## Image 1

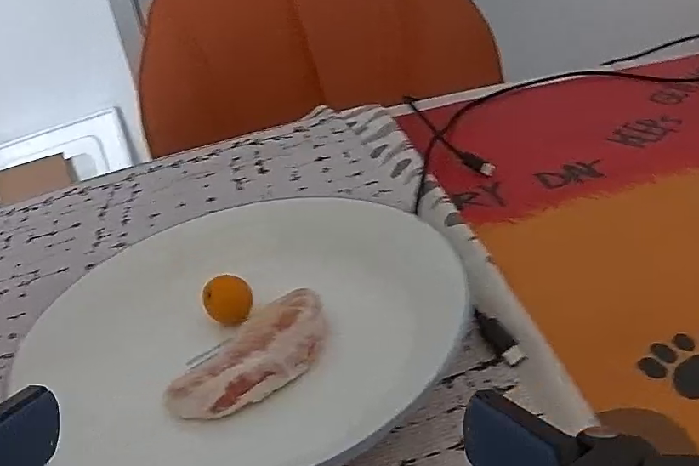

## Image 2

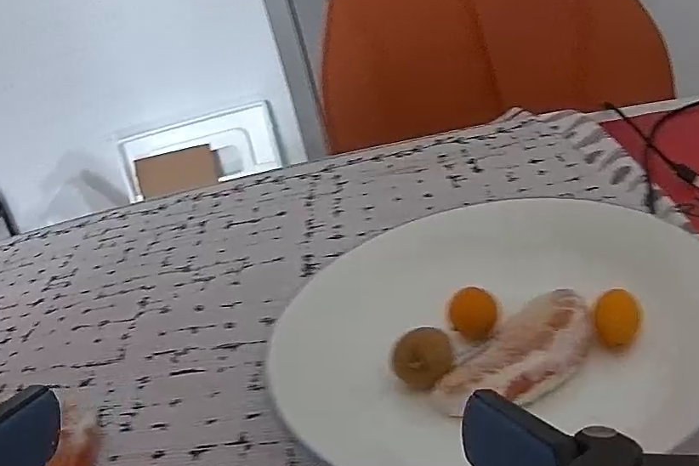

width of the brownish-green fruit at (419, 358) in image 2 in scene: 2.8 centimeters
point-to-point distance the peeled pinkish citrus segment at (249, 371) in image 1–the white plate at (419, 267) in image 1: 8.9 centimeters
